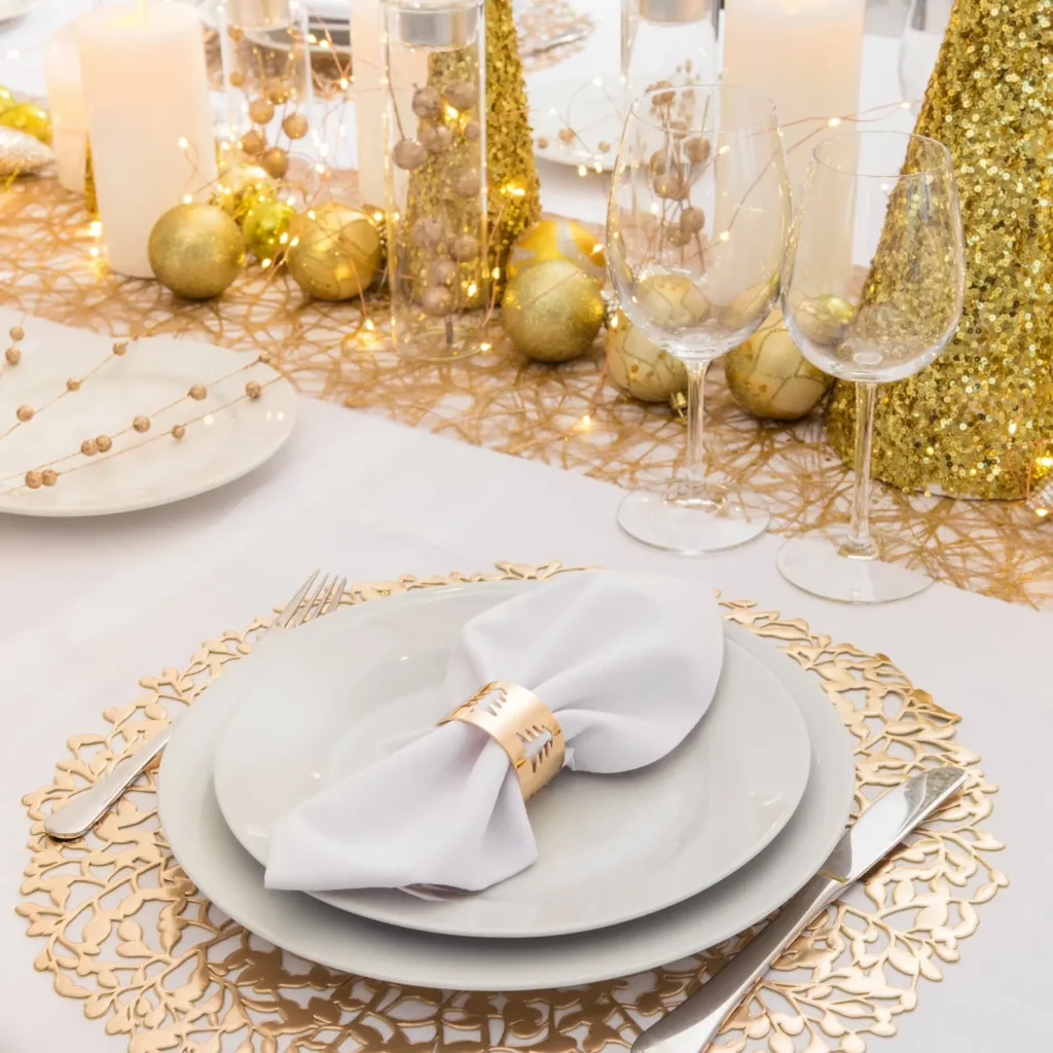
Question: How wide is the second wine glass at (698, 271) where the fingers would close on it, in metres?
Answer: Close to 0.076 metres.

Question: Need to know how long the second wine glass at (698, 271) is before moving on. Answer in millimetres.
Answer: My estimate is 211 millimetres.

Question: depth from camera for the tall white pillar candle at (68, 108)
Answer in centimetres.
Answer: That's 149.2 centimetres.

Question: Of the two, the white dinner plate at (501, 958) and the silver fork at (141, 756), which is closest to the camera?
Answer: The white dinner plate is closer to the camera.

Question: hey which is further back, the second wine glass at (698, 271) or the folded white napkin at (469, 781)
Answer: It's the second wine glass.

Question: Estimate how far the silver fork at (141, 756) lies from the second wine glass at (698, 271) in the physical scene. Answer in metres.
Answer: approx 0.333 metres

